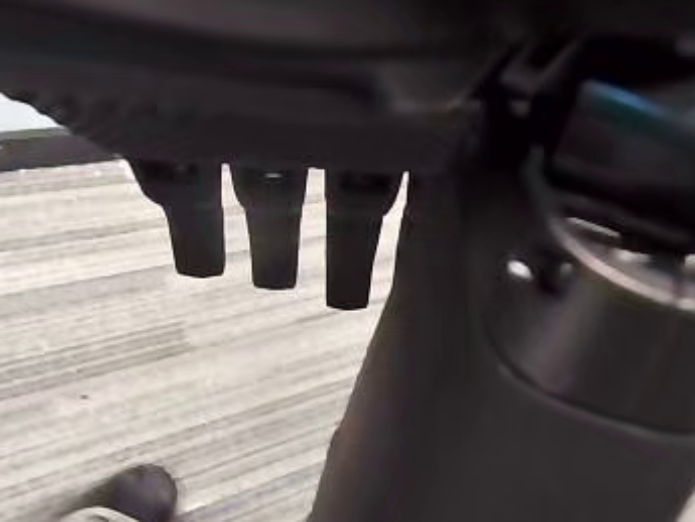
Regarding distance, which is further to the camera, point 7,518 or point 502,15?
point 7,518

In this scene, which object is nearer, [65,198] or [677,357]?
[677,357]

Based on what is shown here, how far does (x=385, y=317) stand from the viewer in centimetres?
8.2

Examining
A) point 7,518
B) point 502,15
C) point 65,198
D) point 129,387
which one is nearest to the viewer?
point 502,15

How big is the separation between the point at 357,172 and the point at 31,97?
0.123ft

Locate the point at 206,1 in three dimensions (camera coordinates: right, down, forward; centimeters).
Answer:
(-1.2, -2.2, 5.5)

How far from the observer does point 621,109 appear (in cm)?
5.6

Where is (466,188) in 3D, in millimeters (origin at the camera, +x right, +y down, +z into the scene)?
(13, -8, 69)

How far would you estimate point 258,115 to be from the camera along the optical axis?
0.219ft

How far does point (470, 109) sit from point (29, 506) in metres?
0.609

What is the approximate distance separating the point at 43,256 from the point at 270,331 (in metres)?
0.254

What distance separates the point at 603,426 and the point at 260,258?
0.099m

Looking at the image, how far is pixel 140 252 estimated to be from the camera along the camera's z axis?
2.285ft

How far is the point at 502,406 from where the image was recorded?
6.5cm

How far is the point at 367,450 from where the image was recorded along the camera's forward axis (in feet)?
0.272

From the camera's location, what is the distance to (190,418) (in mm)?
624

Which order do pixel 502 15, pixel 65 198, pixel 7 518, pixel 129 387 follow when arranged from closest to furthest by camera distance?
pixel 502 15 → pixel 7 518 → pixel 129 387 → pixel 65 198

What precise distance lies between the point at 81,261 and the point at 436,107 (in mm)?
674

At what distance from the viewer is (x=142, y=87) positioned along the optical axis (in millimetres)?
65

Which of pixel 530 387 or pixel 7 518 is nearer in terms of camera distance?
pixel 530 387

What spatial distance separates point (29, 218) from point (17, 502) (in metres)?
0.301

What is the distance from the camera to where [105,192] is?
72.0 centimetres

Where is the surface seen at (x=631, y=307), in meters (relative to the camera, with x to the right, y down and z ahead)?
(0.027, 0.005, 0.058)
